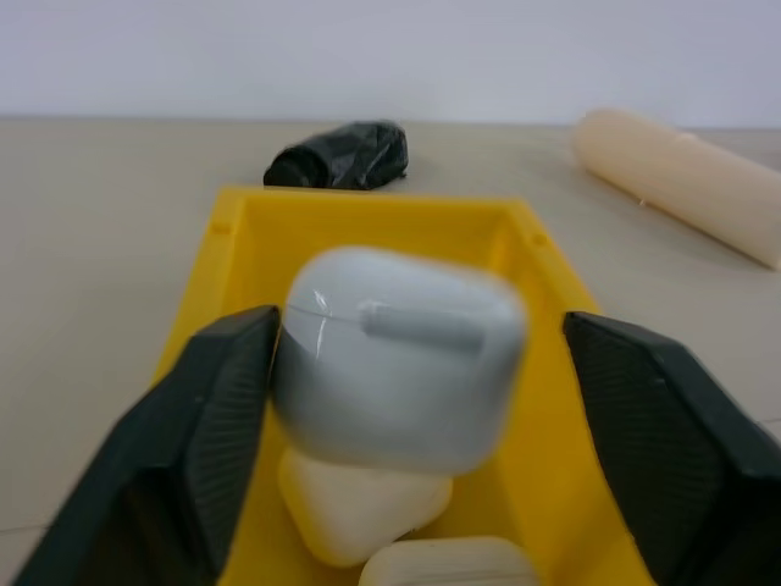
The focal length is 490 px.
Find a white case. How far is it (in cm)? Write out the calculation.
Position in the image: (461, 560)
Edges: (369, 560), (527, 560)
Size in pixels = 527 - 369 = 158 px
True size ~ 4.7 cm
Depth = focal length * true size / size in pixels = 490 * 4.7 / 158 = 14.6 cm
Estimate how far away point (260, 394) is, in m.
0.084
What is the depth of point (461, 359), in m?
0.088
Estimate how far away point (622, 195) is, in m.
0.460
